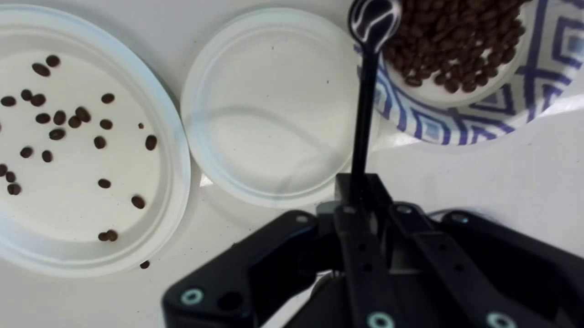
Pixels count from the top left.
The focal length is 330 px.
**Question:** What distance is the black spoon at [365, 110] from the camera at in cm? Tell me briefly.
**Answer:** About 14 centimetres from the camera.

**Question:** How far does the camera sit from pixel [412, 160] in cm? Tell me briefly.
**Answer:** Depth: 27 centimetres.

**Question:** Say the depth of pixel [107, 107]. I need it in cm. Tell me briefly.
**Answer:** Its depth is about 27 centimetres.

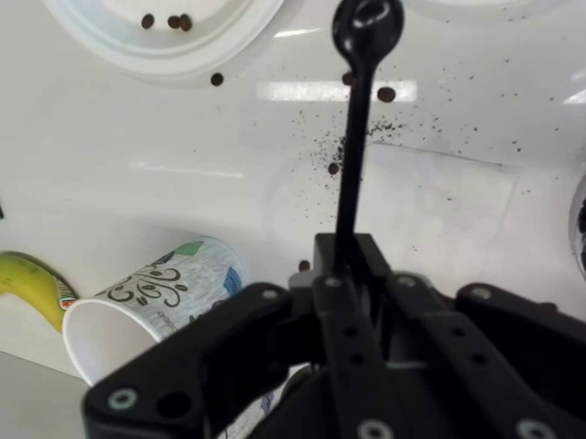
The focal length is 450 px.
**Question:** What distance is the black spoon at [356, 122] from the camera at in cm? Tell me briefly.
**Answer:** About 14 centimetres from the camera.

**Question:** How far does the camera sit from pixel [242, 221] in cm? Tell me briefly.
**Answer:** Depth: 33 centimetres.

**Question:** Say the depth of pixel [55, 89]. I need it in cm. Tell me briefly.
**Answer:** Its depth is about 34 centimetres.

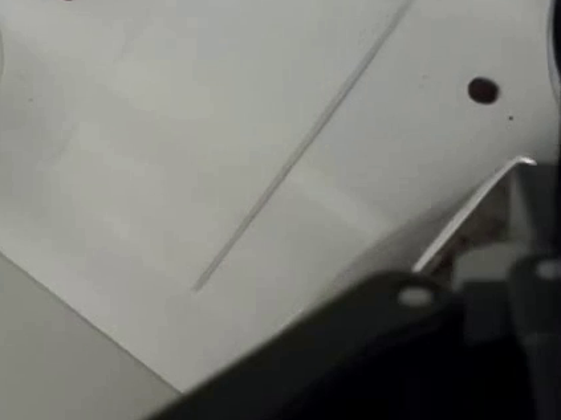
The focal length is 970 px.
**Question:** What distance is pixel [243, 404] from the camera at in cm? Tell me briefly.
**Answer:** About 10 centimetres from the camera.

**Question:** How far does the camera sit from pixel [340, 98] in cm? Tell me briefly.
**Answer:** Depth: 35 centimetres.

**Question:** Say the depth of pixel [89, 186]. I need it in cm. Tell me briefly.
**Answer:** Its depth is about 43 centimetres.

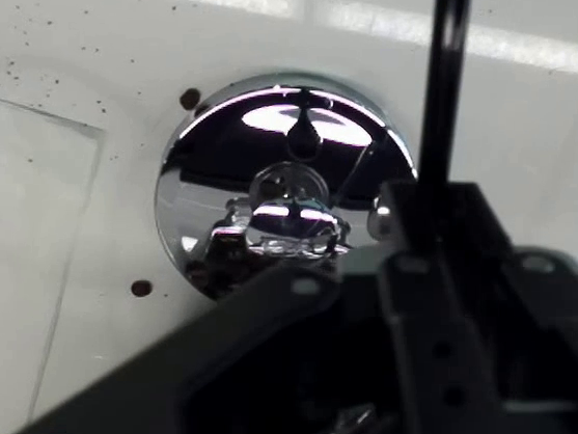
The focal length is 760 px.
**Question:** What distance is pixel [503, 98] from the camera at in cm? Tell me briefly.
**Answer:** About 36 centimetres from the camera.

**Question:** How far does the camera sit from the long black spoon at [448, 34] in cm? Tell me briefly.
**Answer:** Depth: 14 centimetres.

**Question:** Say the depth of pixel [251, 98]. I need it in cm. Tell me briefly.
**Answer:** Its depth is about 34 centimetres.

